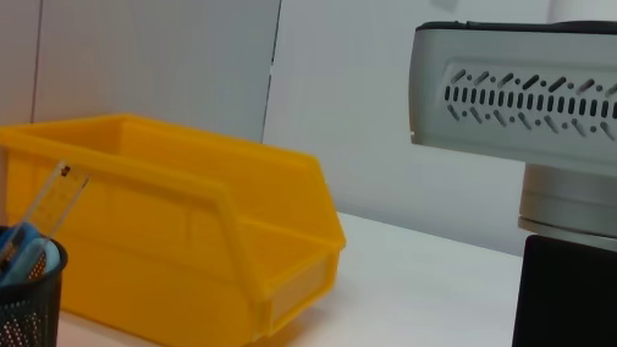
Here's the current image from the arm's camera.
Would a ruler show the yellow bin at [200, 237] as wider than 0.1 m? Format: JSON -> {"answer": true}
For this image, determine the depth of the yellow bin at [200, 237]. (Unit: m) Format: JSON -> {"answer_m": 0.457}
